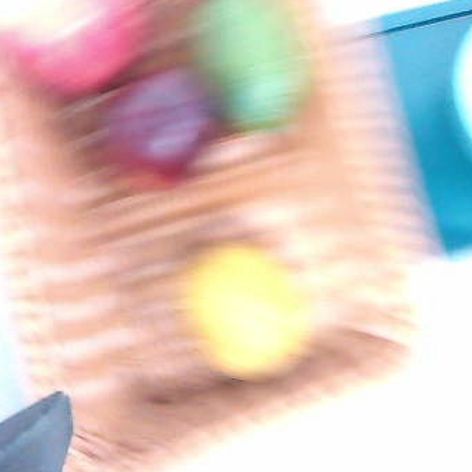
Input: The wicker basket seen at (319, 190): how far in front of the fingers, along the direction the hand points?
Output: ~257 mm
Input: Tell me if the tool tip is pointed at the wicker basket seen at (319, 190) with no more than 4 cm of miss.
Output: yes
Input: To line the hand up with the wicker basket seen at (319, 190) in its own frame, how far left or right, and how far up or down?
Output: right: 5 mm and down: 25 mm
